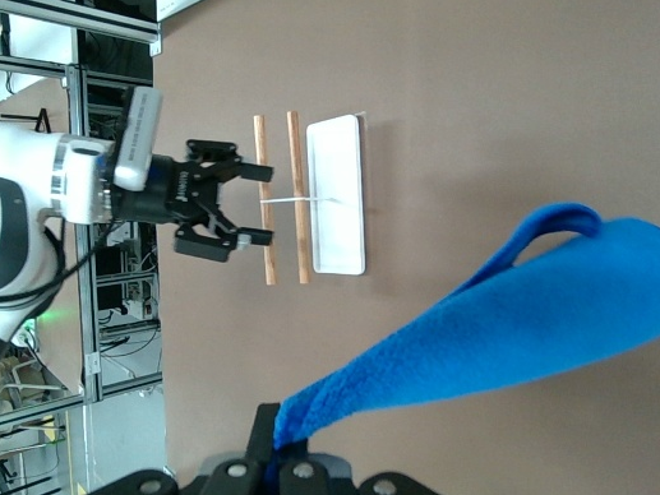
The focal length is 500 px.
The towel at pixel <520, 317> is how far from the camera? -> That's 177 millimetres.
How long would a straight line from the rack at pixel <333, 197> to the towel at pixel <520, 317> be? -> About 608 millimetres, straight-line.
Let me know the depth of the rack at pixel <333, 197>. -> Roughly 772 millimetres.
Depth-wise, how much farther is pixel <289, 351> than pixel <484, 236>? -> Just about 281 millimetres.
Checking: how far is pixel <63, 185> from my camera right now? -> Estimated at 455 millimetres.
